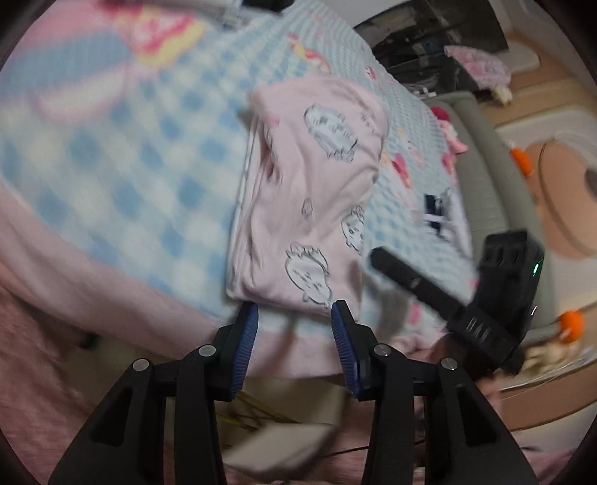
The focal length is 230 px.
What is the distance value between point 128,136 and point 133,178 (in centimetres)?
2.2

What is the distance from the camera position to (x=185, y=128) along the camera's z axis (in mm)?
111

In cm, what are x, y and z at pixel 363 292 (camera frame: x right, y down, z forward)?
(7.4, 4.6, 22.8)

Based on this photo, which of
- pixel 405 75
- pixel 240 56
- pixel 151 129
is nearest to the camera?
pixel 151 129

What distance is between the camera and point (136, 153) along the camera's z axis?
85 millimetres

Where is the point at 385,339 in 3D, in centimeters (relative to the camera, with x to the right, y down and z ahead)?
(11.6, 11.4, 25.5)

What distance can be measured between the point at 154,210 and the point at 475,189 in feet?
4.03

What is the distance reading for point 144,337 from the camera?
0.08 metres

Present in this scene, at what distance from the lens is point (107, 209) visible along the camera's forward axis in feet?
0.24

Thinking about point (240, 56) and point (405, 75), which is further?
point (405, 75)

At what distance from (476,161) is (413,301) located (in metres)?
1.10

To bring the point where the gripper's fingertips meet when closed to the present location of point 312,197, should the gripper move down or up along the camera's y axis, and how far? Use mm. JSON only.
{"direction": "up", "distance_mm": 65}

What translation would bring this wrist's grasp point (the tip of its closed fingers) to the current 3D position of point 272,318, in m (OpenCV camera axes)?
(-0.012, 0.009, 0.008)

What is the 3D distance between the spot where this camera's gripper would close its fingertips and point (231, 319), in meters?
0.04

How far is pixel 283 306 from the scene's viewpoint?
5.03 inches

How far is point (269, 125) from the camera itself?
127 mm

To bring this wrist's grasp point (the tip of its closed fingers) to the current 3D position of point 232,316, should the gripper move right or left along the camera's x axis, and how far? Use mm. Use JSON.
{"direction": "left", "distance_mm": 32}

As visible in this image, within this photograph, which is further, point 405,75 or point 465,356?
point 405,75

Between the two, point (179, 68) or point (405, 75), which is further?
point (405, 75)

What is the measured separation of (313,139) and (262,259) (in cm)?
8.4

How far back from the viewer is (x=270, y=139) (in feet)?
0.41

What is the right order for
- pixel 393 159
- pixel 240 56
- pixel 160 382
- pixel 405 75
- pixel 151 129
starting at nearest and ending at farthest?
pixel 160 382, pixel 151 129, pixel 240 56, pixel 393 159, pixel 405 75

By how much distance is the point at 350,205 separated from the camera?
0.16 metres

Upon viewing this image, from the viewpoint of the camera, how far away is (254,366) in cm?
13.7

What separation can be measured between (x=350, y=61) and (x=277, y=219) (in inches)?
27.36

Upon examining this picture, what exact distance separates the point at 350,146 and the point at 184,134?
0.359ft

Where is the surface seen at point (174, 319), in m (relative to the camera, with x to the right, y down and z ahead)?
(-0.055, 0.033, 0.094)
